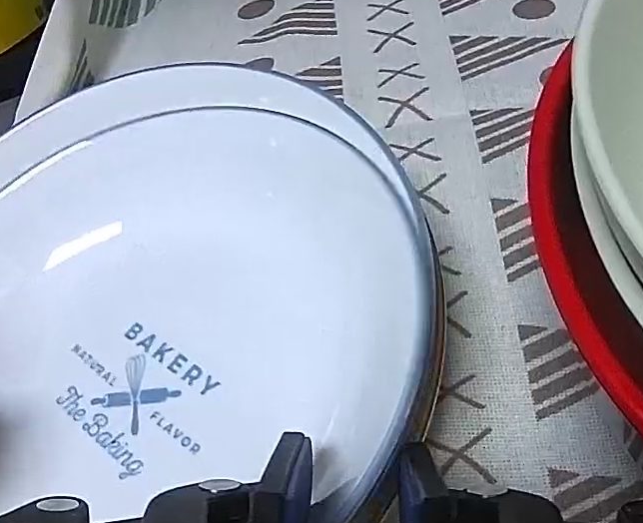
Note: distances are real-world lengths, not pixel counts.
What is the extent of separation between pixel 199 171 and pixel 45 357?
75mm

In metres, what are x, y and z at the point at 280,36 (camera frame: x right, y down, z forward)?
(-0.019, -0.101, 0.322)

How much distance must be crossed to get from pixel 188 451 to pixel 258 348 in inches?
1.29

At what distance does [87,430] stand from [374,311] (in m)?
0.09

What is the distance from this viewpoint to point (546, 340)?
0.21 m

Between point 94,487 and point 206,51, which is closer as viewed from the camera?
point 94,487

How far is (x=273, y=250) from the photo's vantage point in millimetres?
204

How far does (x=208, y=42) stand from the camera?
1.110 ft

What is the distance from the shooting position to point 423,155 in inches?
10.28

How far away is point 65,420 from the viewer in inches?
7.95

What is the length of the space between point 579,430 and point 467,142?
0.11 meters

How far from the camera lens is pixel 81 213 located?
0.24 meters

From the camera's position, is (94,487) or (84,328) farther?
(84,328)

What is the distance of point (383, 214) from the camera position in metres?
0.18

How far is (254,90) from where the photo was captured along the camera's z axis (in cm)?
22.3

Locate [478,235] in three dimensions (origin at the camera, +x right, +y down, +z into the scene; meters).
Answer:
(0.051, -0.009, 0.238)

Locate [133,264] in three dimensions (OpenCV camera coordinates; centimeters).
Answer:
(-5.8, 0.1, 22.2)

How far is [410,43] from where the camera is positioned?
300 millimetres

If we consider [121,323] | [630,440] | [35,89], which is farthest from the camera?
[35,89]

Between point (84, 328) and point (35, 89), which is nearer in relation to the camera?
point (84, 328)

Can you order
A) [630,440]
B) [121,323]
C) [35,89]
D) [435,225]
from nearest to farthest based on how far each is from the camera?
1. [630,440]
2. [121,323]
3. [435,225]
4. [35,89]

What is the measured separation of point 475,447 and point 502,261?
63mm
